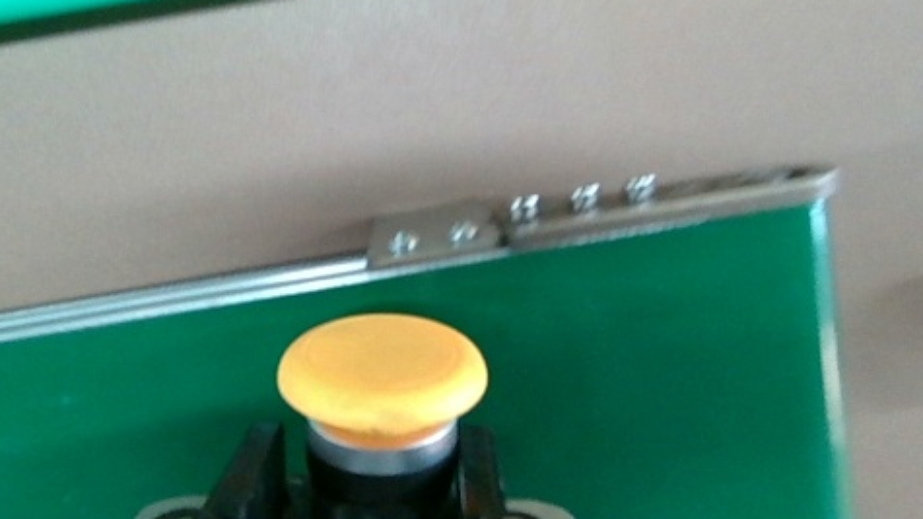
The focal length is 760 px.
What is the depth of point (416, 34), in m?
0.238
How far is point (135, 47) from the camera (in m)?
0.240
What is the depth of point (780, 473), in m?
0.189
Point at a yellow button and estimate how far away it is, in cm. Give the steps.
Position in the image: (381, 380)
Endpoints: (278, 380), (486, 380)
Apparent size = 486 − 278 = 208 px
True size ≈ 4.1 cm
Distance = focal length × true size ÷ apparent size = 760 × 4.1 ÷ 208 = 15.0 cm
